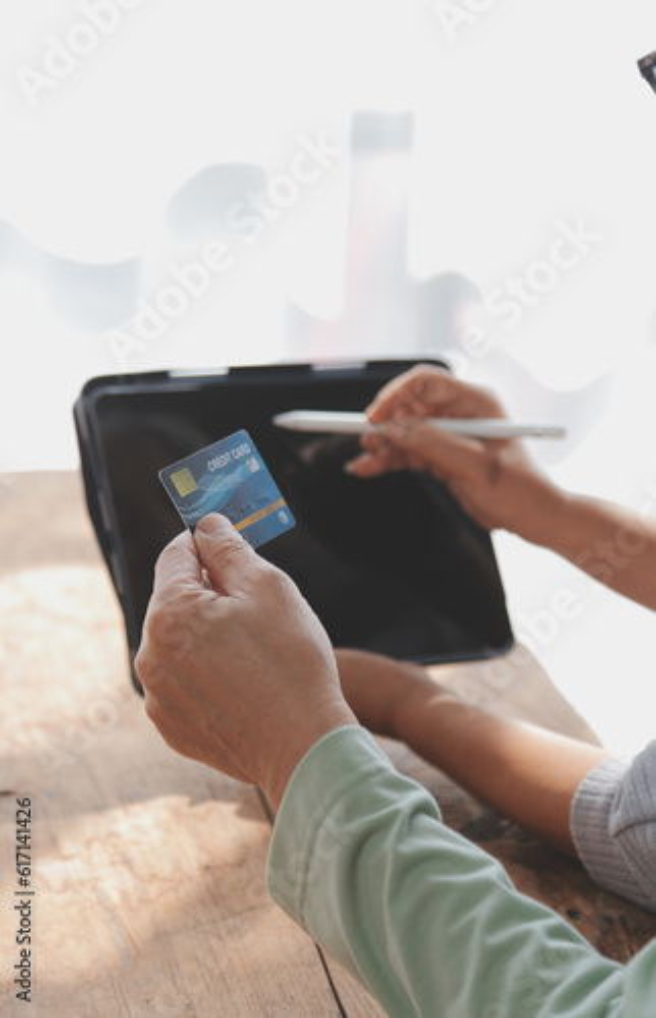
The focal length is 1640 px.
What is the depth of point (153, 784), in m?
0.938
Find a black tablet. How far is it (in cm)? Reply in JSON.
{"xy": [341, 520], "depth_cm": 98.7}
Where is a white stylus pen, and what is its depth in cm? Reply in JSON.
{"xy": [443, 422], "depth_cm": 105.9}
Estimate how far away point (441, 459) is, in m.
1.057
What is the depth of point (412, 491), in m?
1.056
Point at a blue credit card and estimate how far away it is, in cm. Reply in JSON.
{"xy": [229, 489], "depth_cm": 74.0}
